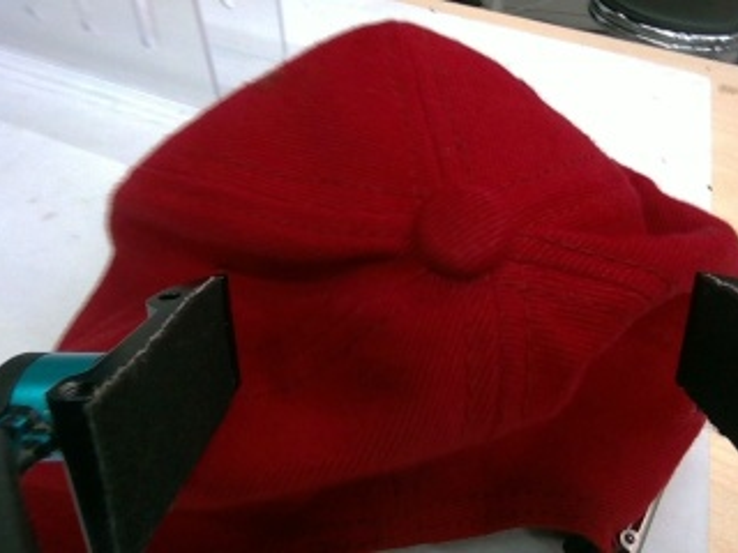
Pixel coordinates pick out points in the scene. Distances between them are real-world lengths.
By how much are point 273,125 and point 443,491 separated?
11.0cm

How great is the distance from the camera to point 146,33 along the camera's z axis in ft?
0.834

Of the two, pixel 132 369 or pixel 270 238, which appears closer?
pixel 132 369

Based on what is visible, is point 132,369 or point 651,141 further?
point 651,141

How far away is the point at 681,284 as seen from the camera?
11.0cm

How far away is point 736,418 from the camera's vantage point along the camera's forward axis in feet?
0.262

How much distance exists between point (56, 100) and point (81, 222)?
105 mm

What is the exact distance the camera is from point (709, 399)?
3.43 inches

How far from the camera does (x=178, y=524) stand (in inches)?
4.38

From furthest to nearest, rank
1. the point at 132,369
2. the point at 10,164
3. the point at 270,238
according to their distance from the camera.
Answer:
the point at 10,164 → the point at 270,238 → the point at 132,369

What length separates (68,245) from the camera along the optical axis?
0.696 ft

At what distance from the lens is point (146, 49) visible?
263 mm

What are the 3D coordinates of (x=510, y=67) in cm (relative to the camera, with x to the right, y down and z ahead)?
(9.0, -13.2, 31.1)

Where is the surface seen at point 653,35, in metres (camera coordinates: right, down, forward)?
(0.537, -0.455, 0.902)

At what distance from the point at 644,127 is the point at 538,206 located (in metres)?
0.204

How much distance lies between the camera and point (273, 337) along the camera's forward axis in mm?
118

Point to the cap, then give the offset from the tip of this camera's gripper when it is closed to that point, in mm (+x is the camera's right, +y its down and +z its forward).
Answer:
(377, 208), offset (-14, -24, 20)

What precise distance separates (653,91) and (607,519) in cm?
27.1
